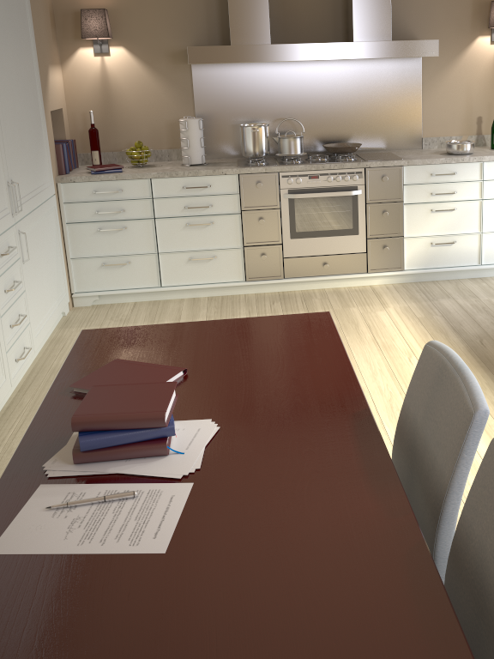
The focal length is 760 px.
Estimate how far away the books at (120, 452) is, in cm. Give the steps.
Opposite edges: (72, 452), (168, 450)
Real size: about 19.9 cm
Size in the image = sqrt((168 - 72)^2 + (452 - 450)^2) = 96 px
Depth = focal length * real size / size in the image = 760 * 19.9 / 96 = 157.5 cm
